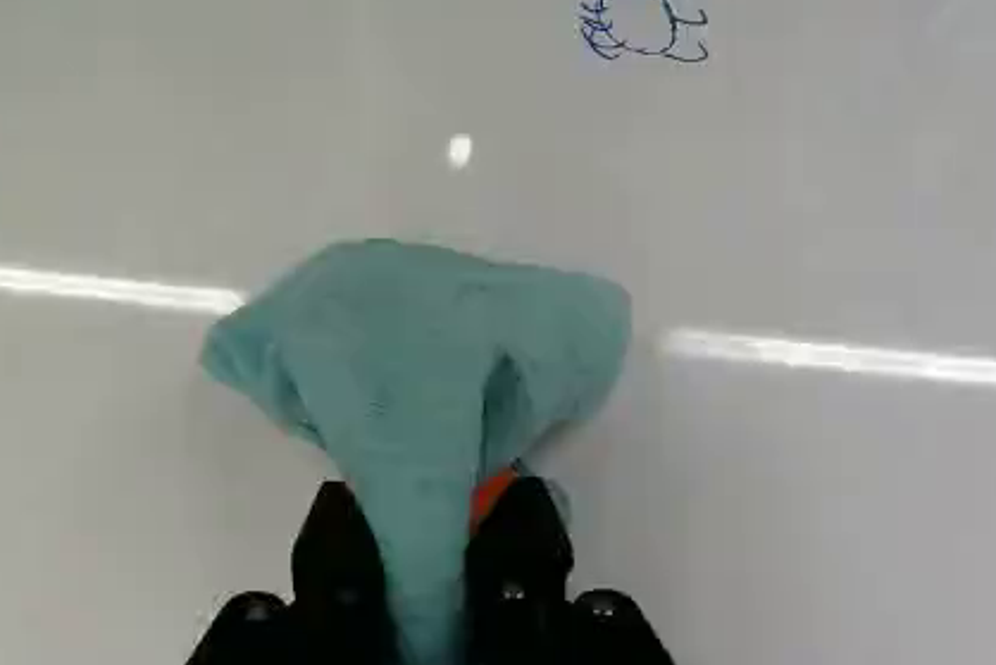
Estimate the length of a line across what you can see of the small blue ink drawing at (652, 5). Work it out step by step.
Actual size ≈ 7.1 cm
Opposite edges: (580, 1), (697, 8)
Size in pixels = √((697 - 580)² + (8 - 1)²) = 117 px
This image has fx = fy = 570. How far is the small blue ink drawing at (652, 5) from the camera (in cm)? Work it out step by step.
Distance = focal length · actual size / size in pixels = 570 · 7.1 / 117 = 34.6 cm
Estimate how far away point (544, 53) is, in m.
0.338
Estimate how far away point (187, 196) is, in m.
0.312
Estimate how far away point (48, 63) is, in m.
0.354
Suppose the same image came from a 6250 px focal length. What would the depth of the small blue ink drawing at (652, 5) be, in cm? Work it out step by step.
Distance = focal length · actual size / size in pixels = 6250 · 7.1 / 117 = 379.3 cm
